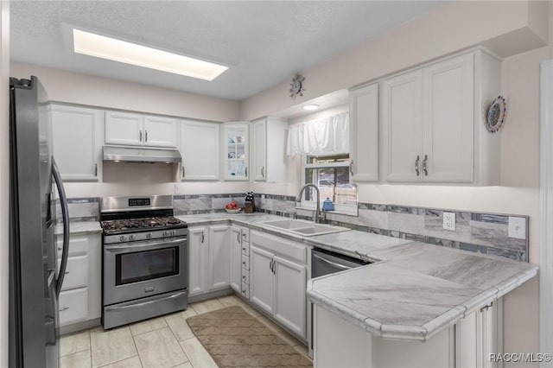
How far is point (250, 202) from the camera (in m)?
4.137
